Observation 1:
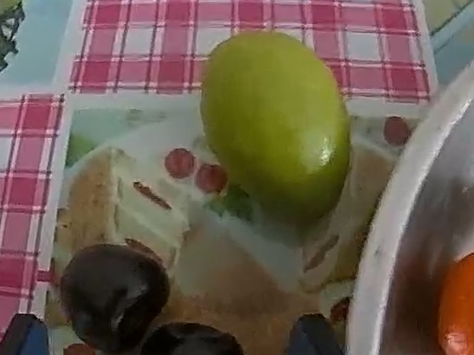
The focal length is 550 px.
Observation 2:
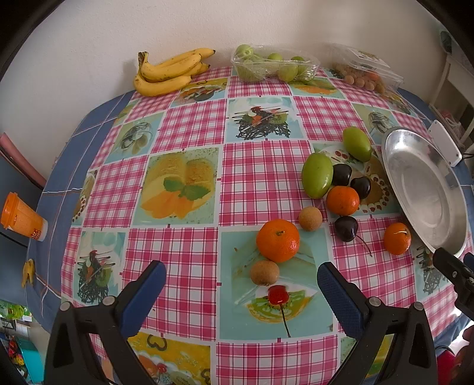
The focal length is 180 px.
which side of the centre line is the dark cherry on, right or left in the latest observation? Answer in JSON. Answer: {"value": "right"}
